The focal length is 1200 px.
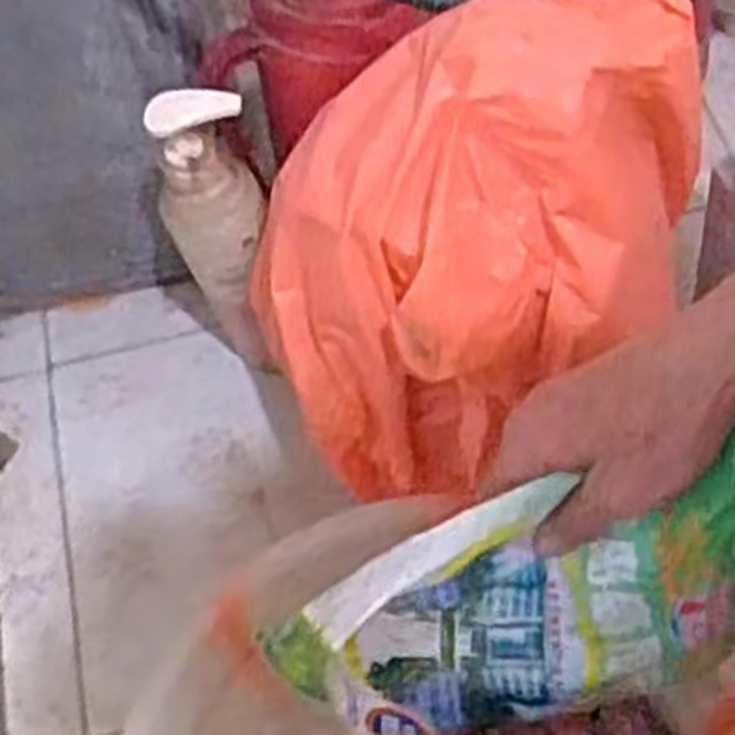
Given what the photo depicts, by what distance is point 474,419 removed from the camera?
0.664 m

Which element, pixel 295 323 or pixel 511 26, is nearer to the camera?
pixel 511 26

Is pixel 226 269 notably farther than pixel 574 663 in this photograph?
Yes

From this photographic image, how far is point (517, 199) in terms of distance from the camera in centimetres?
59.2

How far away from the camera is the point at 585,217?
57.8 cm

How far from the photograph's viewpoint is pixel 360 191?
615mm

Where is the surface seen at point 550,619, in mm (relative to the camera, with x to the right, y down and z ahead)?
(75, 102, 489)

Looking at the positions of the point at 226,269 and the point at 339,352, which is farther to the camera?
the point at 226,269

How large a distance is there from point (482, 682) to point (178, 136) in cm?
36.9

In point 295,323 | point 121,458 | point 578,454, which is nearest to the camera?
point 578,454

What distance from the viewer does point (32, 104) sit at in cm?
77.8

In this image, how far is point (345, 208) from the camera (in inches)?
24.51

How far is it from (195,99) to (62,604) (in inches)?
13.79

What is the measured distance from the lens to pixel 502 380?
616mm

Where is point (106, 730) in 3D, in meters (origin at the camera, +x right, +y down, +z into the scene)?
(-0.161, 0.225, 0.780)

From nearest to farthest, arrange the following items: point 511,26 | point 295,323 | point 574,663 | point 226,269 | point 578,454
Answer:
point 578,454
point 574,663
point 511,26
point 295,323
point 226,269

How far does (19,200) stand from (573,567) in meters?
0.517

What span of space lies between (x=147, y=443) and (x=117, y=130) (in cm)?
22.4

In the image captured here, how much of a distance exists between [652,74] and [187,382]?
45.8 cm

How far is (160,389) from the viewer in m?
0.909

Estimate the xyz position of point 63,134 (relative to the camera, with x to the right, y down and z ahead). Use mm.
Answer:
(-199, -154, 803)

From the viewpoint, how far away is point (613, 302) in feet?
1.956

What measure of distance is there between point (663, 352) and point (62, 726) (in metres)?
0.518
